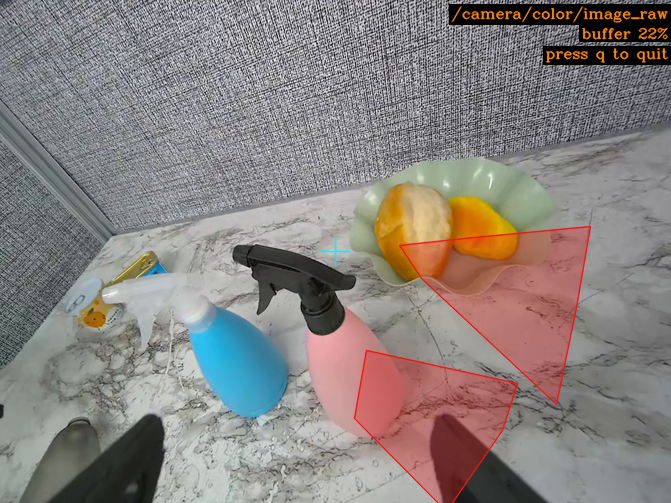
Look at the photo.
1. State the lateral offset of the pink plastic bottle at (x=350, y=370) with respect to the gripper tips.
0.040 meters to the right.
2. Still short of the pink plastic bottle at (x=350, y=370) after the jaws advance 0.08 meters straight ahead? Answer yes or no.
Yes.
